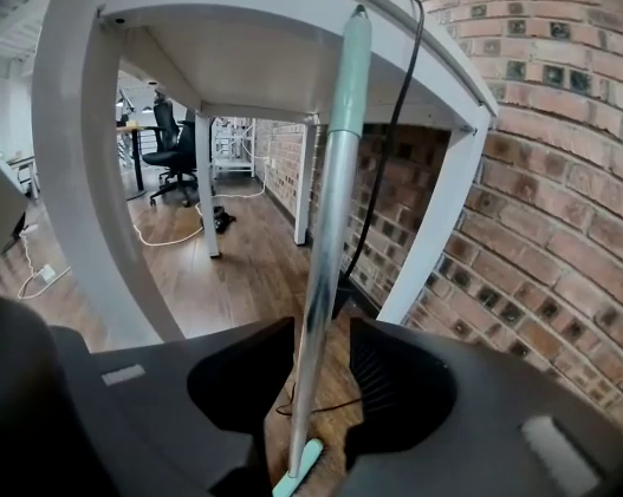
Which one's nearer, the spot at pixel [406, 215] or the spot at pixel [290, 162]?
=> the spot at pixel [406, 215]
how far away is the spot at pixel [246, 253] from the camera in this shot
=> 982 mm
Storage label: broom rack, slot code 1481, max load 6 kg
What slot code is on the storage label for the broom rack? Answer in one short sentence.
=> The slot code is 1481.
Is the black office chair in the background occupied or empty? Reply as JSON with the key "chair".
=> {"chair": "empty"}
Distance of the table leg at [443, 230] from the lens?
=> 309 mm
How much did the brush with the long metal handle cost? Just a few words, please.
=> Can't tell from the photo.
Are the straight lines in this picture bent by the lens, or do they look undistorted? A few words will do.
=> Bent, with strong wide-angle distortion.
